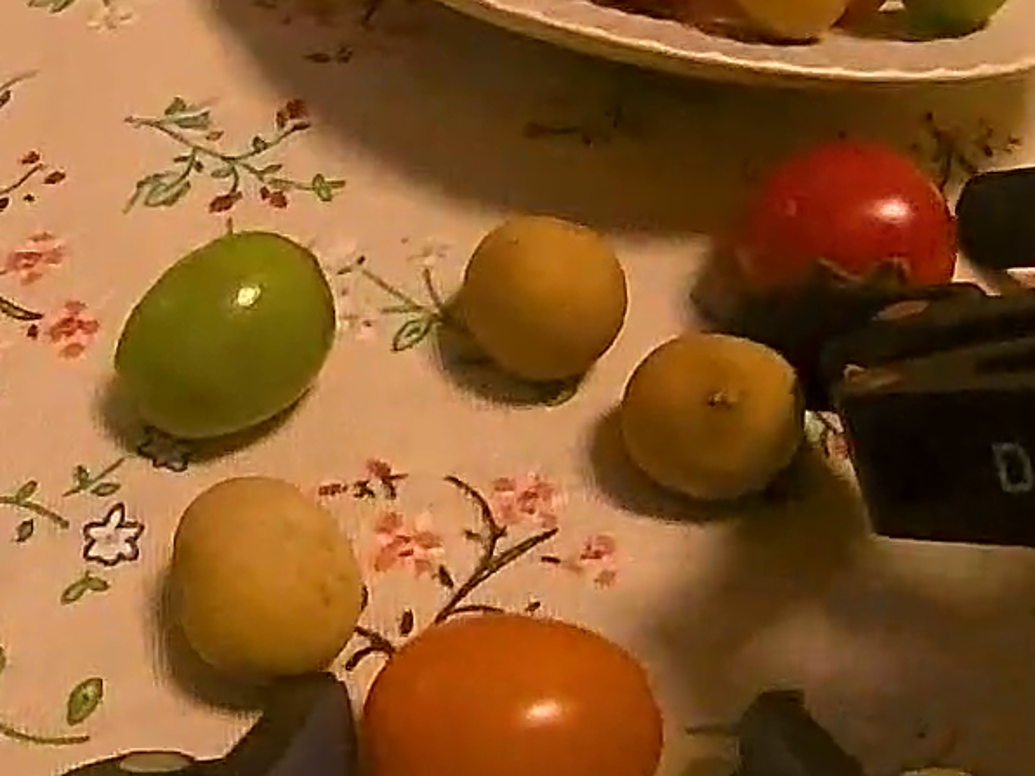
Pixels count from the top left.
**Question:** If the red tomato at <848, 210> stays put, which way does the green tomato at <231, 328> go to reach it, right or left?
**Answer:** right

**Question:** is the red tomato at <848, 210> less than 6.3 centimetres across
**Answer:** yes

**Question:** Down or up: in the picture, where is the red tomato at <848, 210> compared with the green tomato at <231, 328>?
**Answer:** up

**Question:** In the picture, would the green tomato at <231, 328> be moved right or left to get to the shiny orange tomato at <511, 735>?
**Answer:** right

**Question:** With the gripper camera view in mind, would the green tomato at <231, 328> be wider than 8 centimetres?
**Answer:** no

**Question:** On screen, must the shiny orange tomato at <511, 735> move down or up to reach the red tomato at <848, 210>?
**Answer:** up

